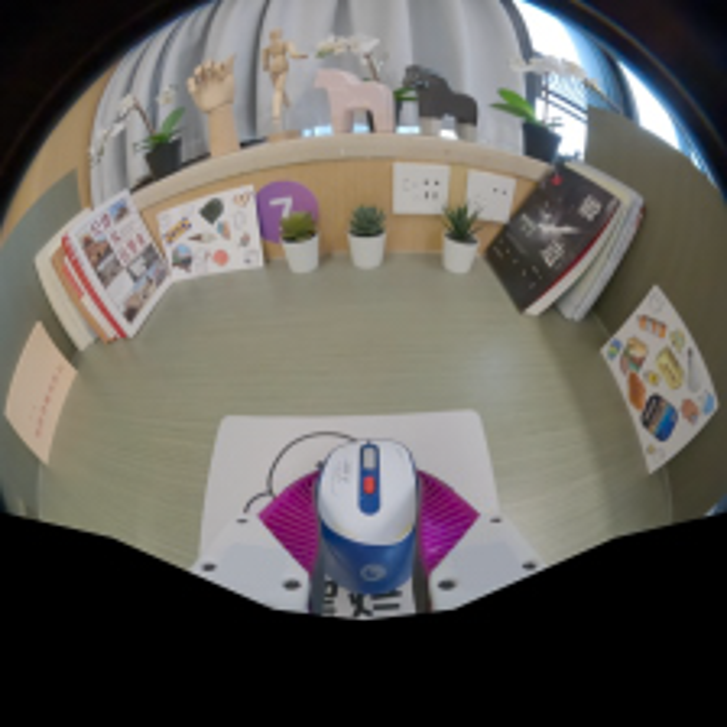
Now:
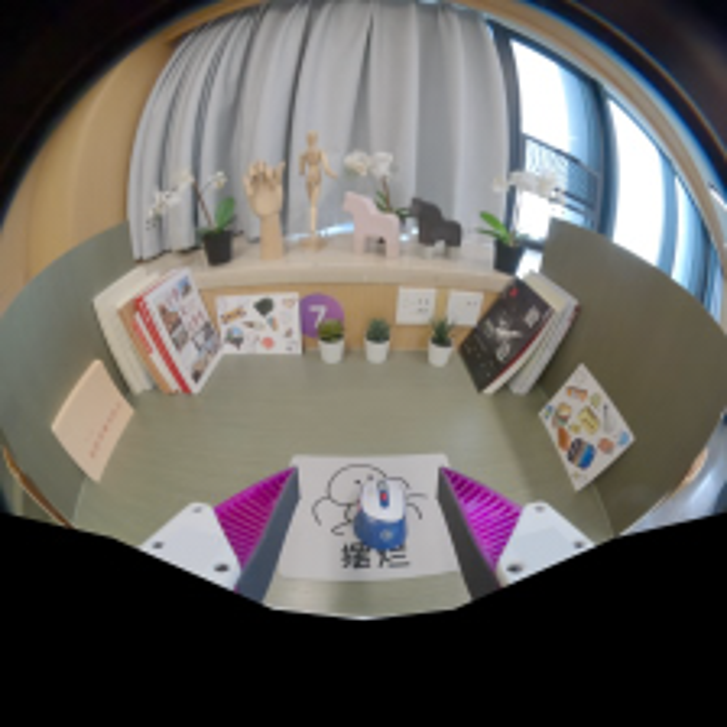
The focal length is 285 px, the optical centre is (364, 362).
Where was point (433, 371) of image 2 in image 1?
[451, 279]
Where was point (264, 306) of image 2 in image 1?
[212, 211]
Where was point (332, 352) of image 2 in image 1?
[303, 257]
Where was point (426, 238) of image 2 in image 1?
[430, 112]
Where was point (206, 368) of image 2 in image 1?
[145, 302]
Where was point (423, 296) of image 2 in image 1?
[431, 176]
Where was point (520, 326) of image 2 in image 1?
[575, 219]
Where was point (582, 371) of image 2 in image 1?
[657, 296]
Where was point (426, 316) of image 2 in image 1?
[437, 203]
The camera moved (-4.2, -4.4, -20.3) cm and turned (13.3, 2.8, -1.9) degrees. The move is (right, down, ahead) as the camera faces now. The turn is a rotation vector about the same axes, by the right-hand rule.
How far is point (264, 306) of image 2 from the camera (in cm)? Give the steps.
Match in image 1: (212, 211)
Lens distortion: too large to triangulate
Estimated depth ~ 62.1 cm
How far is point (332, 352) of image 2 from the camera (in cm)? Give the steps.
Match in image 1: (303, 257)
Lens distortion: too large to triangulate
Estimated depth ~ 63.5 cm
